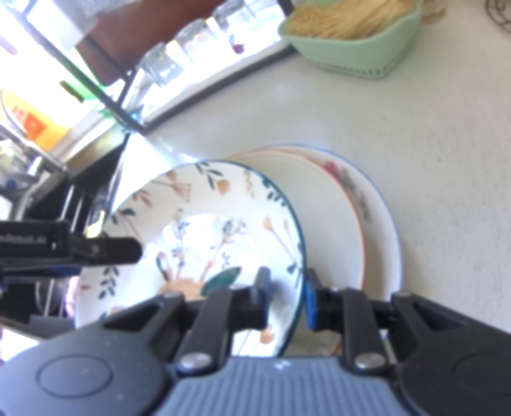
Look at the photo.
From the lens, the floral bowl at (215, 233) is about 20.9 centimetres away.
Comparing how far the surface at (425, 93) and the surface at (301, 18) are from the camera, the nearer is the surface at (425, 93).
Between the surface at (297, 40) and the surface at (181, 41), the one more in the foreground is the surface at (297, 40).
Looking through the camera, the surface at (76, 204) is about 60.0 centimetres away.
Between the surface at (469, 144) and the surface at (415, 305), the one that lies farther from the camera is the surface at (469, 144).
